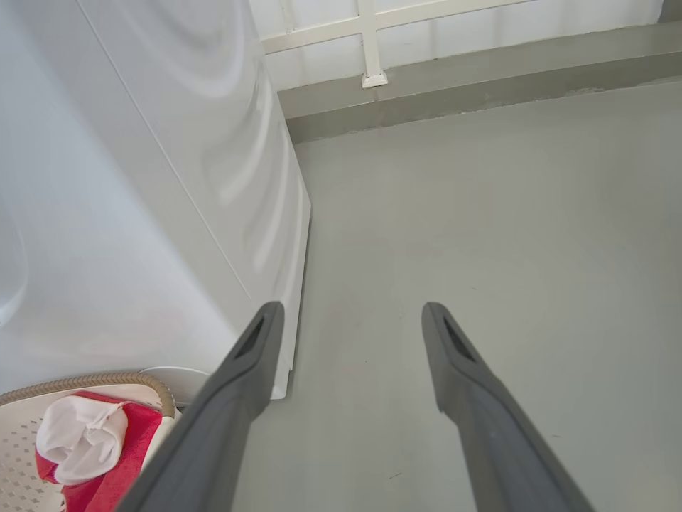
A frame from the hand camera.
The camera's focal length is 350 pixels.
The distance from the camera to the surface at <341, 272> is 59 centimeters.
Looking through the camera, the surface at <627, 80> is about 81 centimeters away.
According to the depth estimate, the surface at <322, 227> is 68 centimeters from the camera.
